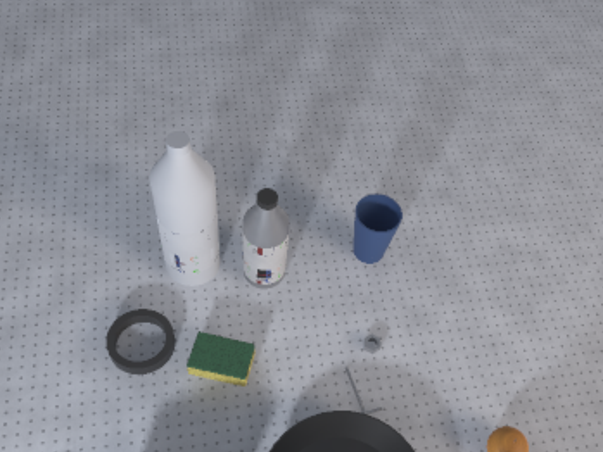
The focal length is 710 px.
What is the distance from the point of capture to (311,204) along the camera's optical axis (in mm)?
1278

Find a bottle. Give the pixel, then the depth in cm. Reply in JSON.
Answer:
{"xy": [185, 211], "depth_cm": 99.5}

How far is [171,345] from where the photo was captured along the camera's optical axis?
108.4cm

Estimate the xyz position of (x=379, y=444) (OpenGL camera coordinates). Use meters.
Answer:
(0.115, -0.323, -1.026)

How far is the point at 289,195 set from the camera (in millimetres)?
1285

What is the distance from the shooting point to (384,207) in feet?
3.853

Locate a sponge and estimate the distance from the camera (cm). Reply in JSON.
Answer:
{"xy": [222, 359], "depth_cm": 106.4}

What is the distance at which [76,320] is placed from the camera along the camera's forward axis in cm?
112.5

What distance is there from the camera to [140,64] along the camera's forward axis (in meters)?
1.439

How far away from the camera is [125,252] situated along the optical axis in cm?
119.7

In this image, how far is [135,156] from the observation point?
1.311 meters

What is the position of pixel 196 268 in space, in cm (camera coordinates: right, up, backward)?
(-16.4, -6.7, -112.5)
